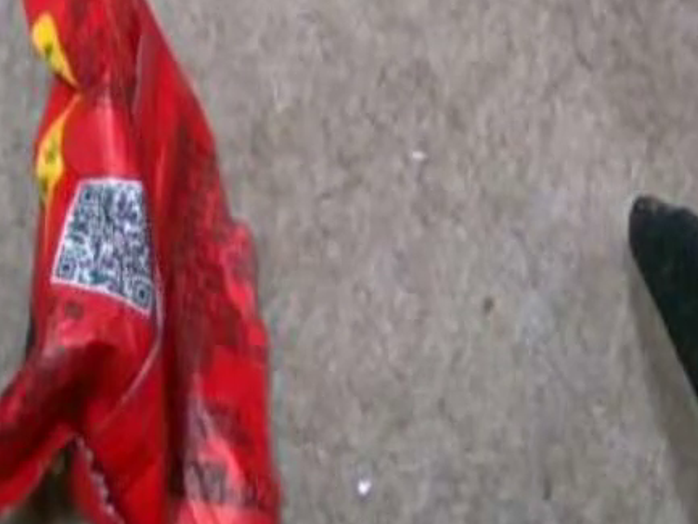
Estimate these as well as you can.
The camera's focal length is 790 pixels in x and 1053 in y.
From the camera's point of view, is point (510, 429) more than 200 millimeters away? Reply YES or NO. NO
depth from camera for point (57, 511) 10 centimeters
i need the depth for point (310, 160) 13 centimeters
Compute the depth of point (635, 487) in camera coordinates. 13 centimeters
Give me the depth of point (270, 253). 12 centimeters
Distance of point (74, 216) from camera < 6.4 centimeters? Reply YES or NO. NO
